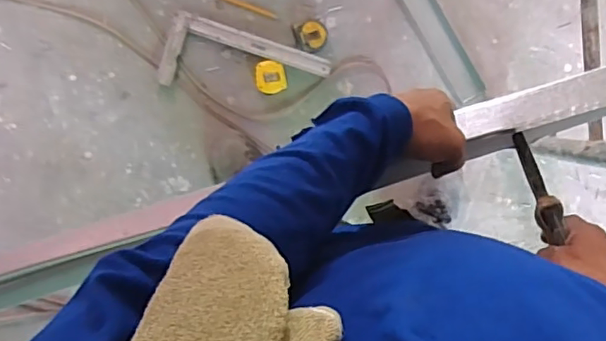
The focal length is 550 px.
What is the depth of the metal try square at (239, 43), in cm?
119.7
